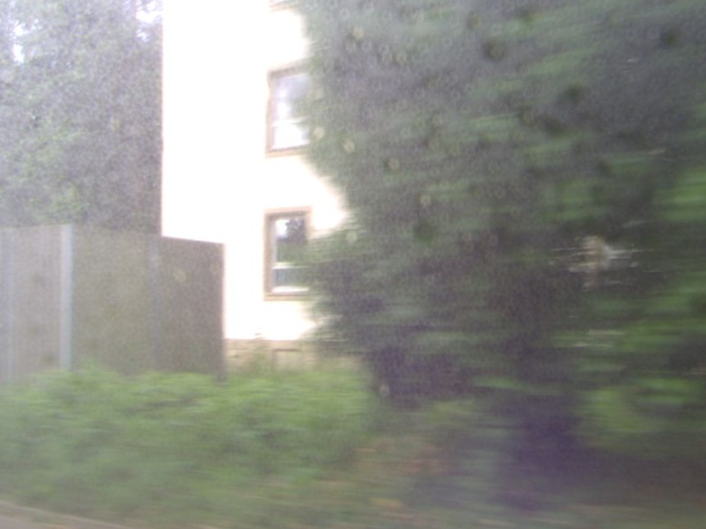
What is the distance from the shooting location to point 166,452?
689 centimetres

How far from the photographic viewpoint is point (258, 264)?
21903mm

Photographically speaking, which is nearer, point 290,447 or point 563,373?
point 563,373

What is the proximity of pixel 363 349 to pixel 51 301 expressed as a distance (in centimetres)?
721

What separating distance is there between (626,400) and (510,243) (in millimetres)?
1060

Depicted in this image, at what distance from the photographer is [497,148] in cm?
443

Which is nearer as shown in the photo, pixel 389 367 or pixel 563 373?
pixel 563 373

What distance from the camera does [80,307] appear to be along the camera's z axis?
1173 centimetres

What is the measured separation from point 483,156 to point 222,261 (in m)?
10.2

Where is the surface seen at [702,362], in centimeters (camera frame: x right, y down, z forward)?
(179, 49, 436)

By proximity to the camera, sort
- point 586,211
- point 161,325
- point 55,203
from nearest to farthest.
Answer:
point 586,211 < point 161,325 < point 55,203

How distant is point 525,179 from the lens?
443 cm

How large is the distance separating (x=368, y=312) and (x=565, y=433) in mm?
1661

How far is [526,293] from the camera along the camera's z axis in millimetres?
5282

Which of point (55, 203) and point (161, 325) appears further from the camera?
point (55, 203)

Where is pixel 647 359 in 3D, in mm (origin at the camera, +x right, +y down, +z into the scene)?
(1487, 465, 4317)

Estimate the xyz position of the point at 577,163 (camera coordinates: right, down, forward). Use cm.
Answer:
(113, -49, 437)

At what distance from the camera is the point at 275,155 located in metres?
21.7

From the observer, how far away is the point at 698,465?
6652 mm

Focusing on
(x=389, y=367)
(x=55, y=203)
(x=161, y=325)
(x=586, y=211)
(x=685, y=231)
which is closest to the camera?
(x=586, y=211)

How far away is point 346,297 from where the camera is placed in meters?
5.74

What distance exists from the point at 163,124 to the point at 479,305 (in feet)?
81.8

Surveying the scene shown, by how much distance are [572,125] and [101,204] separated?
938 inches
